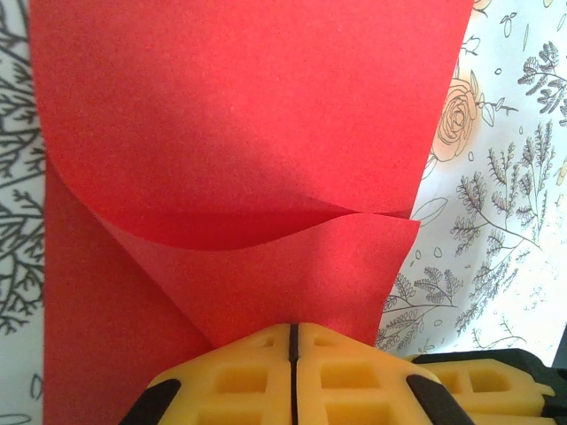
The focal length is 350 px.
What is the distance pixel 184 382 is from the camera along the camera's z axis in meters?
0.06

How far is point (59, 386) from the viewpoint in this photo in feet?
0.20

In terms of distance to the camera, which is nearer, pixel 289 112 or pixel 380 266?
pixel 289 112

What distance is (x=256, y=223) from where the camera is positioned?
77 millimetres

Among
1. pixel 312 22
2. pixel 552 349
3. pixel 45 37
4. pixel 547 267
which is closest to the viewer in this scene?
pixel 45 37

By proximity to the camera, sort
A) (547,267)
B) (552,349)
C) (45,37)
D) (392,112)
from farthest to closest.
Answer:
1. (552,349)
2. (547,267)
3. (392,112)
4. (45,37)

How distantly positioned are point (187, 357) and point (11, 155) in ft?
0.17

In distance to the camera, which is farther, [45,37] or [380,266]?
[380,266]

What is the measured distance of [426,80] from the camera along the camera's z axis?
0.10 meters

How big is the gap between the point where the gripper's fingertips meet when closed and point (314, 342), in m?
0.02

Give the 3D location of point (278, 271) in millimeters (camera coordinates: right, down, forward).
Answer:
(-2, 14, 83)

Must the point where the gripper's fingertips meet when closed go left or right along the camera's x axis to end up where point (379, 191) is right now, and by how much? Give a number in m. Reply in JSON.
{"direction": "right", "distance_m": 0.024}

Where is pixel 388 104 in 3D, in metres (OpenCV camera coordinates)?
(0.026, -0.028, 0.089)

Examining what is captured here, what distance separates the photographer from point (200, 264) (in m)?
0.07

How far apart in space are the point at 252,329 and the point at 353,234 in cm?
3.7

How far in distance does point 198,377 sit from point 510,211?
15.6cm

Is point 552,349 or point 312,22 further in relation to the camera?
point 552,349

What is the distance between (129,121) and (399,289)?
3.96 inches

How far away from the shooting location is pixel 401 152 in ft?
0.32

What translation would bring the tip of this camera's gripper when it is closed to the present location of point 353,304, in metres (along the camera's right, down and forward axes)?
(0.018, -0.007, 0.008)

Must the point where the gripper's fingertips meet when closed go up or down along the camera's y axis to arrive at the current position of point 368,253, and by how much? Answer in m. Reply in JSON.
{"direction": "up", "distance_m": 0.023}

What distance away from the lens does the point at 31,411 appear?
6.1 cm

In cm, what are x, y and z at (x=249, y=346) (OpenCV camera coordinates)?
(-0.8, 2.9, 7.6)

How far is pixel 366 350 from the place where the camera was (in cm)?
7.3

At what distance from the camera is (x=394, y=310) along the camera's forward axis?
0.403 feet

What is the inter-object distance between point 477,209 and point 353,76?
0.09 m

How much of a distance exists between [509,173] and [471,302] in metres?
0.06
